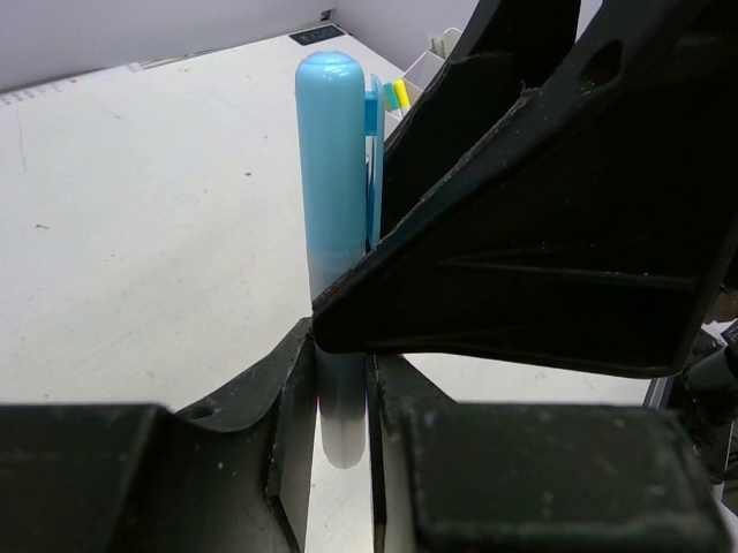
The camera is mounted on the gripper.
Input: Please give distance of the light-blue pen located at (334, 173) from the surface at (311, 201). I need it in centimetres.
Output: The distance is about 0.9 cm.
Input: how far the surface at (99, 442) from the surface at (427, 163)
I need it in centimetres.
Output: Around 11.3 cm, point to point.
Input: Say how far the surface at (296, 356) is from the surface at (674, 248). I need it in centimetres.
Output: The distance is about 8.1 cm.
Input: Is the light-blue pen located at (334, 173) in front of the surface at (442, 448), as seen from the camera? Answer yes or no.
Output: No
